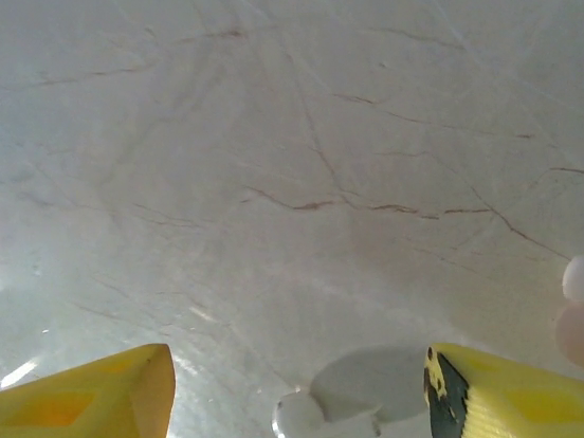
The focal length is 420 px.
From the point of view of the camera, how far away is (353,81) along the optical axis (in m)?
0.10

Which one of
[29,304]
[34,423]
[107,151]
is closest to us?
[34,423]

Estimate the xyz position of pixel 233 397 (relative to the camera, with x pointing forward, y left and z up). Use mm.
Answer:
(153, 21, -65)

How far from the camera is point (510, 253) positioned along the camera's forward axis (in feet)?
0.31

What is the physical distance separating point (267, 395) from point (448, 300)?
7.4cm

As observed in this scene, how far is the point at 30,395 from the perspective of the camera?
69mm

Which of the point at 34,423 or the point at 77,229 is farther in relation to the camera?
the point at 77,229

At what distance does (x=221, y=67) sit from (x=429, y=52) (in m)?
0.06

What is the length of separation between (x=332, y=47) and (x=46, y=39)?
0.409 feet

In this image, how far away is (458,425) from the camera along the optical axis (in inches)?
2.98

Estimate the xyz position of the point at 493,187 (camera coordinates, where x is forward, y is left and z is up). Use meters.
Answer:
(0.093, -0.045, 0.007)

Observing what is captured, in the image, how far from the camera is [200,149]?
0.438 feet

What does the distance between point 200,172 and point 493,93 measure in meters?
0.09

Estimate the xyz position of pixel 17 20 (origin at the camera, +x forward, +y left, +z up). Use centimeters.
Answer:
(16.7, 11.3, 8.2)

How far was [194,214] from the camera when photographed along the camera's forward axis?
0.464ft

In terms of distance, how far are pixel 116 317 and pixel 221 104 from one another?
108mm

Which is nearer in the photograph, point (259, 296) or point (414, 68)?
point (414, 68)

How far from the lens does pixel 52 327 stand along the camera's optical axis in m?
0.21

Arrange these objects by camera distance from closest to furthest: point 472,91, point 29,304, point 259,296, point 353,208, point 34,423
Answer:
point 34,423
point 472,91
point 353,208
point 259,296
point 29,304

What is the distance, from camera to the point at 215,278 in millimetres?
143

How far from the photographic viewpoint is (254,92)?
118 millimetres

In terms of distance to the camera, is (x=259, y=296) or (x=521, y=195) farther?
(x=259, y=296)

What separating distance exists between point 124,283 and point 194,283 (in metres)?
0.04
